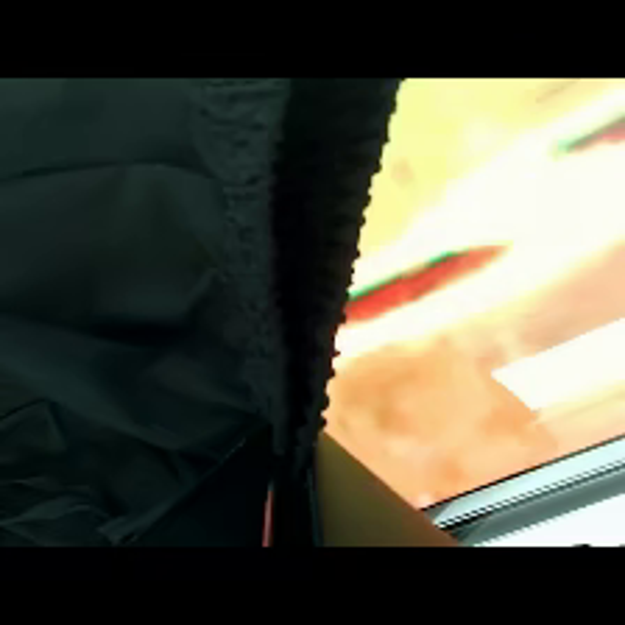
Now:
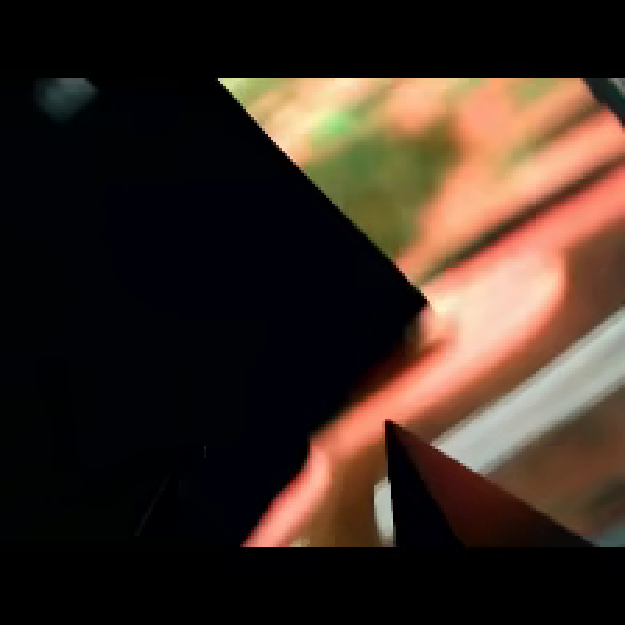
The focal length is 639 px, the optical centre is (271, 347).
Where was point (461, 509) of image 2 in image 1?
on the gripper
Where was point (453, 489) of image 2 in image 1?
on the gripper
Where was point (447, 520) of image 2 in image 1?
on the gripper
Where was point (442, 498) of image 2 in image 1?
on the gripper
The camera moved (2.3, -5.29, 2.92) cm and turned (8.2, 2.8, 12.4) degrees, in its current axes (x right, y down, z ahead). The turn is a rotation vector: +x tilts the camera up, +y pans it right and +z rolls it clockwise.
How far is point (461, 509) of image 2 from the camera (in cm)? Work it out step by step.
In image 1: it moves with the camera, so can't triangulate
Estimated depth ≈ 11.7 cm
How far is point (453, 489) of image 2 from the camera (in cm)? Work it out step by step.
In image 1: it moves with the camera, so can't triangulate
Estimated depth ≈ 12.5 cm
